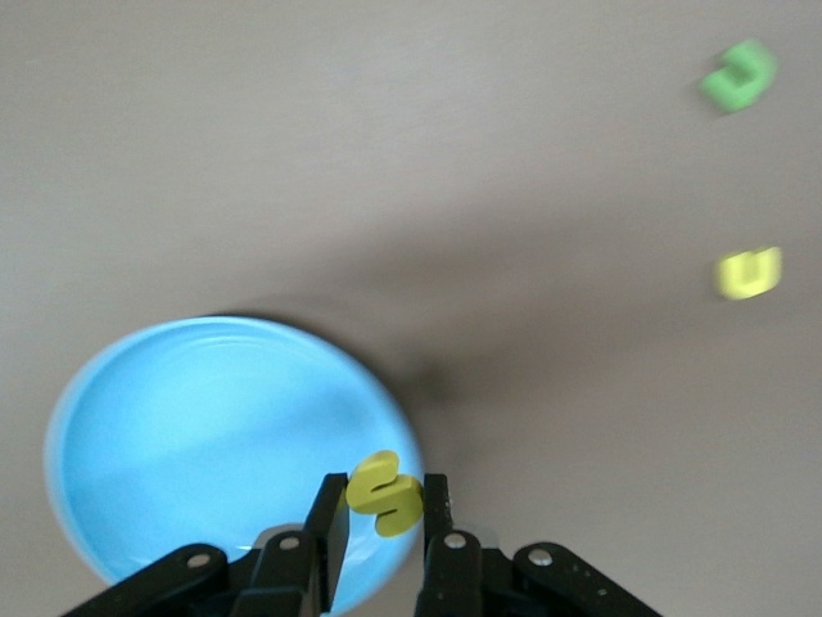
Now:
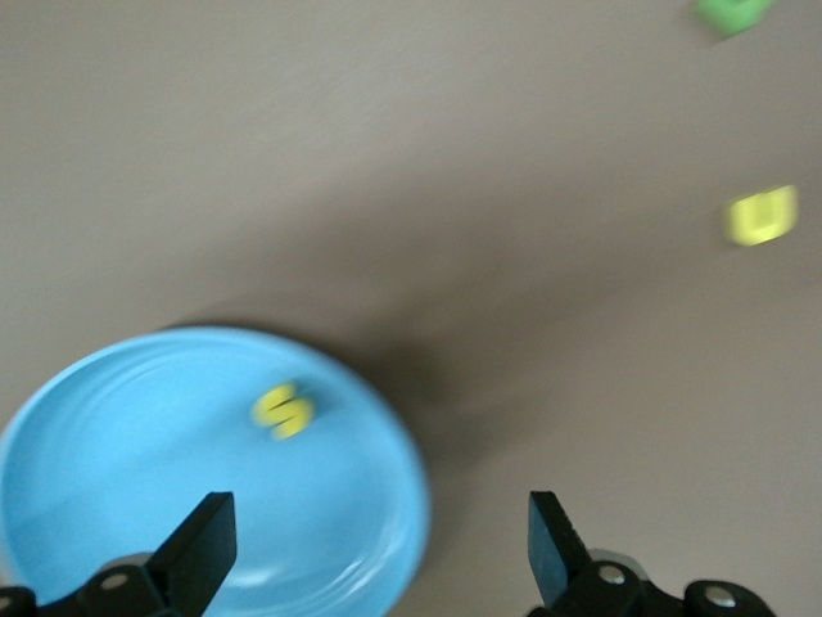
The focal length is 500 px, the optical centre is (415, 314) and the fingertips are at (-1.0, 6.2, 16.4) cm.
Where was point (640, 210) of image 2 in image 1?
[638, 257]
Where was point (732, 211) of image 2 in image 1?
[723, 266]
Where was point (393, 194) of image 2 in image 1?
[420, 223]
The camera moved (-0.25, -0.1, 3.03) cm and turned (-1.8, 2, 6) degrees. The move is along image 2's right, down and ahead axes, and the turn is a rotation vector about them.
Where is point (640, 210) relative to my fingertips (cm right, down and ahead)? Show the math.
In image 1: (638, 257)
Lens distortion: small
With the camera's turn undone = (638, 257) rotated by (1.8, -2, -6) degrees = (611, 220)
Parallax in x = 611 - 640 = -29 px
Pixels from centre = 611 - 415 = 196 px
Depth = (focal length * move right - pixels from centre * move ahead) / parallax = (500 * (-0.25) - 196 * 3.03) / (-29) = (-125 - 593.88) / (-29) = -718.88 / (-29) = 24.8 cm
Right of the camera = (x - centre x) * depth / focal length = (640 - 415) * 24.8 / 500 = 11.2 cm
Down from the camera = (y - centre y) * depth / focal length = (210 - 314) * 24.8 / 500 = -5.2 cm
From the fingertips = (right, down, depth) - fingertips = (11.2, -5.2, 24.8) - (-1.0, 6.2, 16.4) = (12.2, -11.4, 8.4) cm
Between the fingers? no
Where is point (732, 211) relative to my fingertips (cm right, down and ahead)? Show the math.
In image 1: (723, 266)
Lens distortion: small
With the camera's turn undone = (723, 266) rotated by (1.8, -2, -6) degrees = (693, 221)
Parallax in x = 693 - 732 = -39 px
Pixels from centre = 693 - 415 = 278 px
Depth = (focal length * move right - pixels from centre * move ahead) / parallax = (500 * (-0.25) - 278 * 3.03) / (-39) = (-125 - 842.34) / (-39) = -967.34 / (-39) = 24.8 cm
Right of the camera ≈ 16.0 cm
Down from the camera ≈ -5.1 cm
From the fingertips = (right, down, depth) - fingertips = (16.0, -5.1, 24.8) - (-1.0, 6.2, 16.4) = (17.0, -11.3, 8.4) cm
Between the fingers? no
